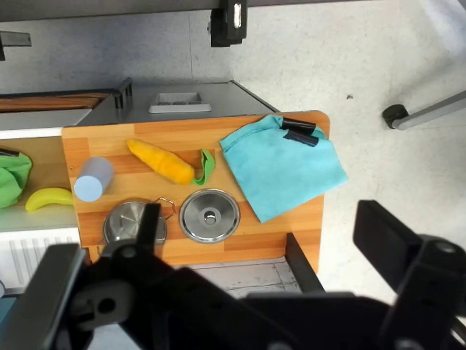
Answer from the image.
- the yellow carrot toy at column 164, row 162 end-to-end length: 0.111 m
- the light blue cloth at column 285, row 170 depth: 0.541 m
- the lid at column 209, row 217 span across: 0.095 m
